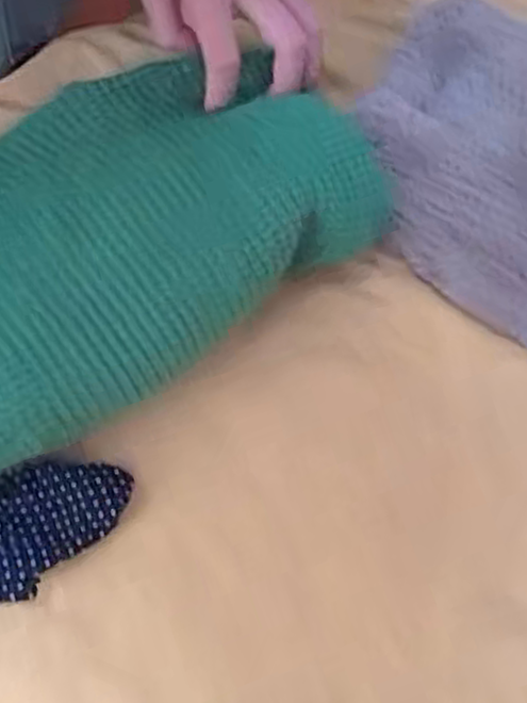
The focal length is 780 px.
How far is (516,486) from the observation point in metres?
0.426

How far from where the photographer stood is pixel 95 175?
0.522 metres

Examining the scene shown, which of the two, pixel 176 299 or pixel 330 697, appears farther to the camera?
pixel 176 299

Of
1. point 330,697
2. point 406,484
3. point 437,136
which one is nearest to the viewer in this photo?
point 330,697

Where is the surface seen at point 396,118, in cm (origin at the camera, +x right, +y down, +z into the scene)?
(8.3, -14.4, 48.6)

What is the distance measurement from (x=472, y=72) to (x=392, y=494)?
27.4 cm

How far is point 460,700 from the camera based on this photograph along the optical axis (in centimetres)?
38.3

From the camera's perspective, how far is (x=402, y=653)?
395 millimetres

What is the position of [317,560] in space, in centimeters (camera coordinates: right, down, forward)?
(2.9, 11.2, 41.8)

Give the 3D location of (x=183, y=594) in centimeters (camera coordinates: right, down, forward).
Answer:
(-4.2, 12.9, 41.5)

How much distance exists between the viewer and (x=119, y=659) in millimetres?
404

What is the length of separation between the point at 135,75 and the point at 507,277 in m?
0.279

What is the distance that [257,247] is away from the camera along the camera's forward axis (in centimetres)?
50.4

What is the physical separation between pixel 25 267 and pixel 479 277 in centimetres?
28.6

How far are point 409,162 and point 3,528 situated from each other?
0.308 m

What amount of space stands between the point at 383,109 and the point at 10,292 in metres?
0.264

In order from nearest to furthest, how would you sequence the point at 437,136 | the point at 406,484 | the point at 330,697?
the point at 330,697 → the point at 406,484 → the point at 437,136

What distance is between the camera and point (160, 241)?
0.517m

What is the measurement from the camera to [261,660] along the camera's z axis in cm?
40.0

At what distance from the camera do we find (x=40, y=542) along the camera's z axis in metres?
0.409

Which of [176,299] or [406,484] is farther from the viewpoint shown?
[176,299]

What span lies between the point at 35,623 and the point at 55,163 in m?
0.289
